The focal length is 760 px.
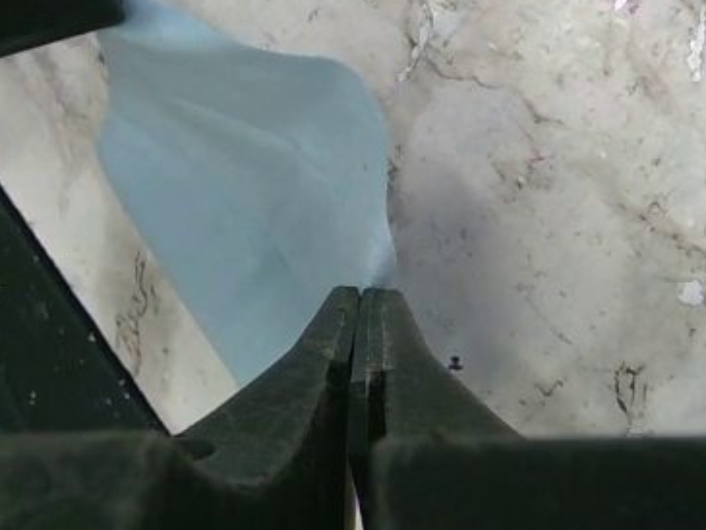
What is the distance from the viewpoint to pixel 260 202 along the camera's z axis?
194mm

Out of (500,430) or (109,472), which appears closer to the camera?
(109,472)

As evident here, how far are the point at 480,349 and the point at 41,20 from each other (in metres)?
0.135

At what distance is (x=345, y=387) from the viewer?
10.0 cm

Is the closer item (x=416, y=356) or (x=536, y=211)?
(x=416, y=356)

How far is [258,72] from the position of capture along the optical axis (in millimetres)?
179

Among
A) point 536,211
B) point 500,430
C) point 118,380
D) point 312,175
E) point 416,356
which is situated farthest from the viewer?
point 118,380

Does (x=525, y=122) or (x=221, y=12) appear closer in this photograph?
(x=525, y=122)

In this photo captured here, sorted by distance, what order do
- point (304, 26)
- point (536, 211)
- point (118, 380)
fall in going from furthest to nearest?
point (118, 380)
point (304, 26)
point (536, 211)

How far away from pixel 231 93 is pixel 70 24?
0.039 metres

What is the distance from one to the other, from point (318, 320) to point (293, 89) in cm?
7.3

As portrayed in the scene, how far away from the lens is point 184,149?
200 millimetres

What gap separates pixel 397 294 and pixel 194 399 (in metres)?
0.134

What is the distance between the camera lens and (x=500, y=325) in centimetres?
20.8

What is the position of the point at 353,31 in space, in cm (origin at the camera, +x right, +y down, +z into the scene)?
(0.0, -7.1, 22.6)

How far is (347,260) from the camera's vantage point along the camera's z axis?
0.174 meters

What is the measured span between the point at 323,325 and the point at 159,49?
0.300ft

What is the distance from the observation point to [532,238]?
203 millimetres

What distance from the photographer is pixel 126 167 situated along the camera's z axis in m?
0.210

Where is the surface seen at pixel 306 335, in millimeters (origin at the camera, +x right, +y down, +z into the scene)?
(-7, 11, 117)

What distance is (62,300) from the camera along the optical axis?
282mm

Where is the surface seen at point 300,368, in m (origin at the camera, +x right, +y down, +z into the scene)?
(-0.007, 0.014, 0.103)

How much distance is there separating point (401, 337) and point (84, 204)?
0.637 feet
